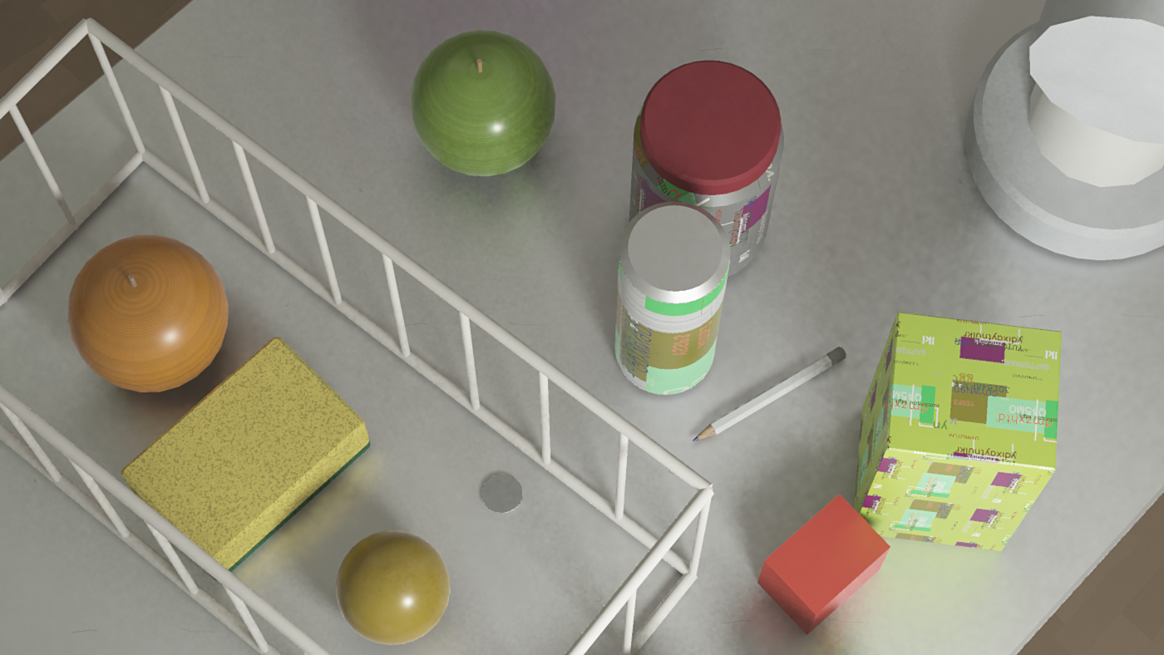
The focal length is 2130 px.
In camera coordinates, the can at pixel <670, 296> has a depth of 1.006 m.
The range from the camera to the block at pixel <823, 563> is 1.050 m.
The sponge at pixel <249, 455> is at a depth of 1.079 m.
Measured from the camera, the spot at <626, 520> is 1.094 m away.
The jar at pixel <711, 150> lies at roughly 1.047 m from the camera.
